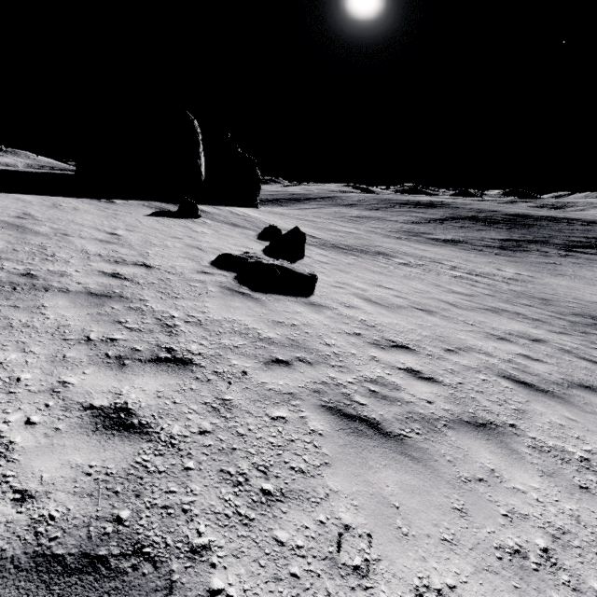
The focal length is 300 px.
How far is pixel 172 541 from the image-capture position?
185 centimetres

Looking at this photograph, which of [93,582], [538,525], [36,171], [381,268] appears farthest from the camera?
[36,171]

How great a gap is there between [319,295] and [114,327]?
16.8ft

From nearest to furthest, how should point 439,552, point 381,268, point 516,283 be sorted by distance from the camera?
point 439,552
point 381,268
point 516,283

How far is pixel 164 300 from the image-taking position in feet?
17.3

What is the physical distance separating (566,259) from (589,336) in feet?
77.8

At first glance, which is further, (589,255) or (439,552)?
(589,255)

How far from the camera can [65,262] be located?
19.5 feet

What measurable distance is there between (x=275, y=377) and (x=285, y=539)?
74.9 inches

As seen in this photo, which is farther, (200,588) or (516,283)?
(516,283)

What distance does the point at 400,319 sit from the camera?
309 inches

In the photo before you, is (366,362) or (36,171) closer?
(366,362)

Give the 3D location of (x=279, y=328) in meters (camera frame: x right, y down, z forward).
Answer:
(-0.34, 0.53, 5.25)

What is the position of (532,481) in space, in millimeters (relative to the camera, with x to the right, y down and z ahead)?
(2428, 1905, 3102)

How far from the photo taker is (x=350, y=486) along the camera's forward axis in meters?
2.52

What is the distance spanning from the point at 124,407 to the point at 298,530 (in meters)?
1.86

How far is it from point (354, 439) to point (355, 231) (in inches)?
1176

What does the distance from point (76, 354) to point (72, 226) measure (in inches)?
295

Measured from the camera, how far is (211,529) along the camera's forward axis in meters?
1.97

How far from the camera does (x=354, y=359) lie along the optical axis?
15.8 feet

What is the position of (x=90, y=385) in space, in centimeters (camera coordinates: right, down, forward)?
(-204, 86, 293)

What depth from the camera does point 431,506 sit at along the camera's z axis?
2520 mm

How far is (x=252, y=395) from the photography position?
3.34 metres
